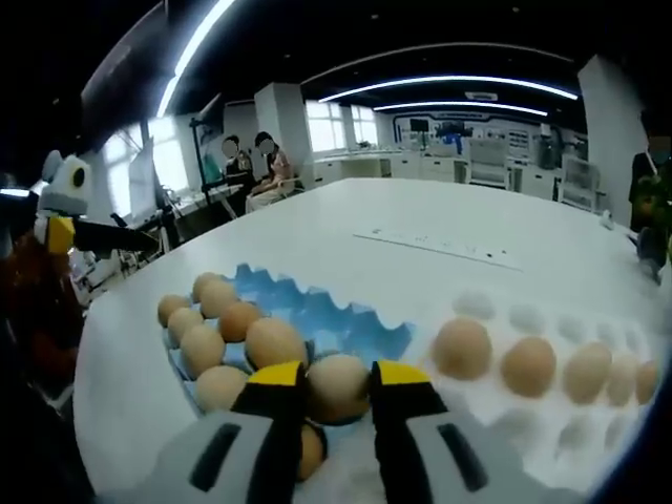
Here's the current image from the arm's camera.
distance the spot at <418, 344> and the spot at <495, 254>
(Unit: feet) 0.8 feet.
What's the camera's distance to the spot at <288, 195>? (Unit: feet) 7.2 feet.
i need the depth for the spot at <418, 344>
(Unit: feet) 0.4 feet.
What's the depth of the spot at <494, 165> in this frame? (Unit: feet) 5.4 feet.
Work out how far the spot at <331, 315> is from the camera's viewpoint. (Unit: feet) 0.6 feet.
